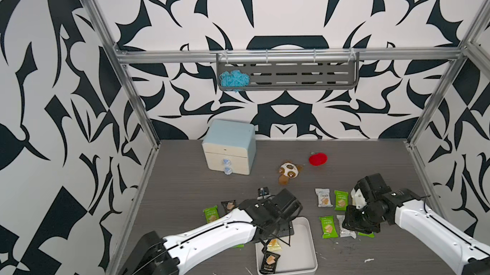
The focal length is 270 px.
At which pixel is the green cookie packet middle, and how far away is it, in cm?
(327, 222), 95.5 cm
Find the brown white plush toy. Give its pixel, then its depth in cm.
(288, 170), 108.2 cm
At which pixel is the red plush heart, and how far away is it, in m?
(319, 159), 1.140 m
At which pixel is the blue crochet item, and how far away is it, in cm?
(236, 79), 92.5 cm
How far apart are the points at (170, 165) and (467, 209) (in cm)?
113.7
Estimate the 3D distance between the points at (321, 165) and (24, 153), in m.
0.931
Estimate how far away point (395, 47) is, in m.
0.941
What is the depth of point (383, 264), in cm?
87.6
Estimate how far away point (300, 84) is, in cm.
95.7
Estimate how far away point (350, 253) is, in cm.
90.3
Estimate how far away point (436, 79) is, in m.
1.027
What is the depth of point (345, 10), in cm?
84.3
